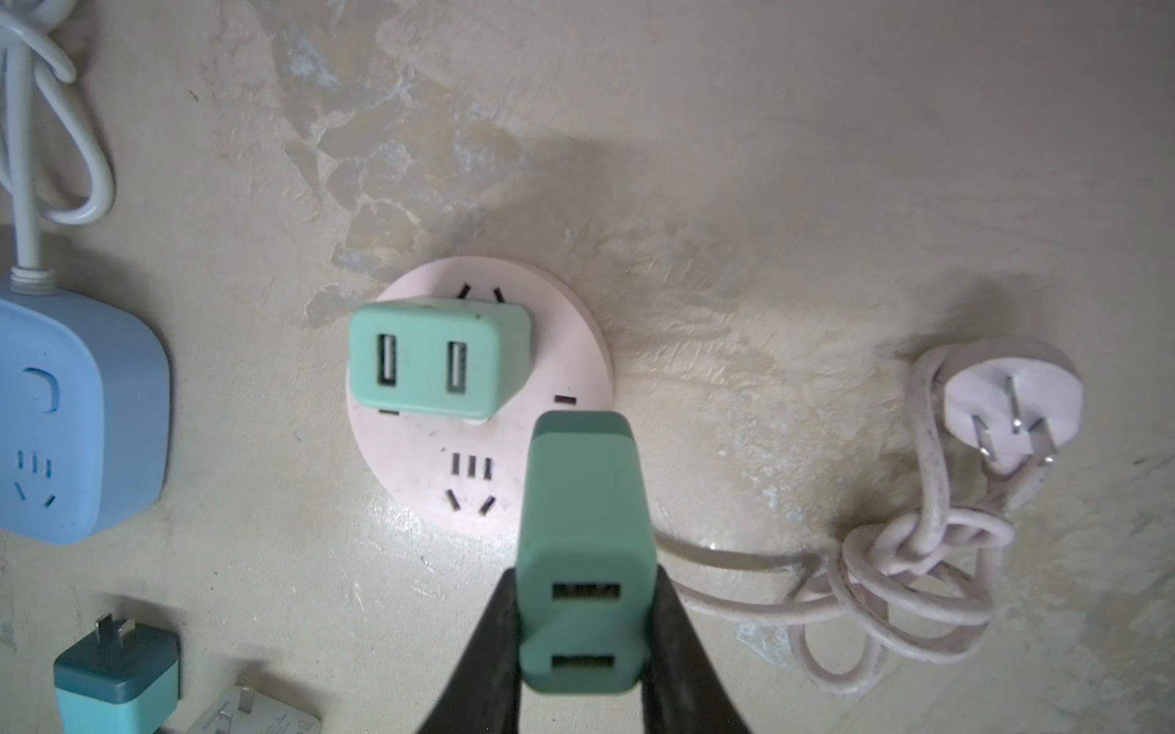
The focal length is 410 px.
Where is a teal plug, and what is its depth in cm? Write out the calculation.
Location: (585, 541)
Endpoints: (518, 552), (655, 552)
Size in the image = 655 - 518 = 137 px
True size ~ 2.6 cm
Distance = focal length * true size / size in the image = 410 * 2.6 / 137 = 7.8 cm
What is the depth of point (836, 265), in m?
0.16
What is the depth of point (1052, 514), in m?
0.17
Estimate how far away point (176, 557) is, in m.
0.21
